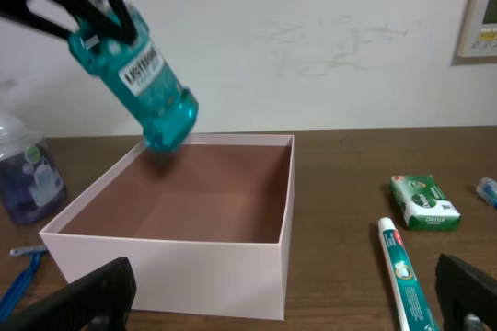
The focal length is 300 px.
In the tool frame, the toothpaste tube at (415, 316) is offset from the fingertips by 113 mm to the right, 143 mm down and 98 mm forward.
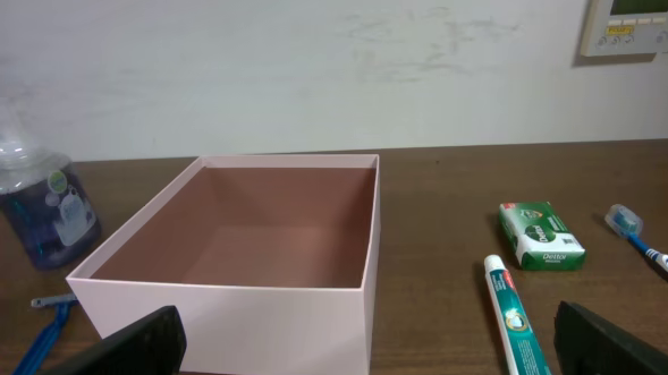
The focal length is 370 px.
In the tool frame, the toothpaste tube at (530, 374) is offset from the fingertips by 114 mm to the right, 142 mm down and 100 mm forward.
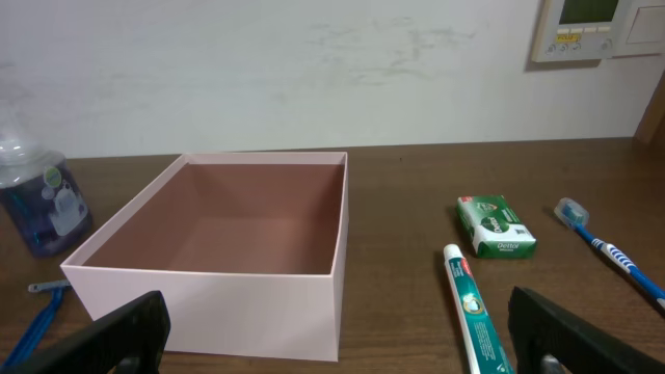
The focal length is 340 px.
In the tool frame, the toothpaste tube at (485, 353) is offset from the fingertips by 114 mm to the right, 142 mm down and 100 mm forward.
